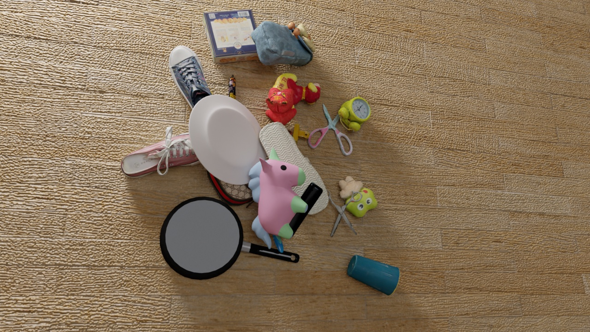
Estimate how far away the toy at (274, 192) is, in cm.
105.1
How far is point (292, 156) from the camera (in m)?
1.114
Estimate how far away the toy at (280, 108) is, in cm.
114.9
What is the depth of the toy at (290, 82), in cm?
120.4
